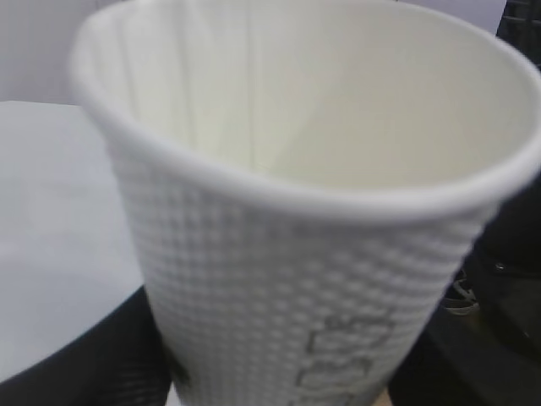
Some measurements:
depth from camera for pixel (497, 335)

The distance from the camera to pixel (497, 335) is 0.286 m.

Camera-to-pixel (3, 319) range?

In camera coordinates, pixel (3, 319) has a depth of 0.292 m.

From where the camera sits, does pixel (123, 379) lie nearer than pixel (114, 249)? Reply YES or NO.

YES

Is pixel (69, 119) located more distant from the camera compared to pixel (8, 218)? Reply YES or NO.

YES

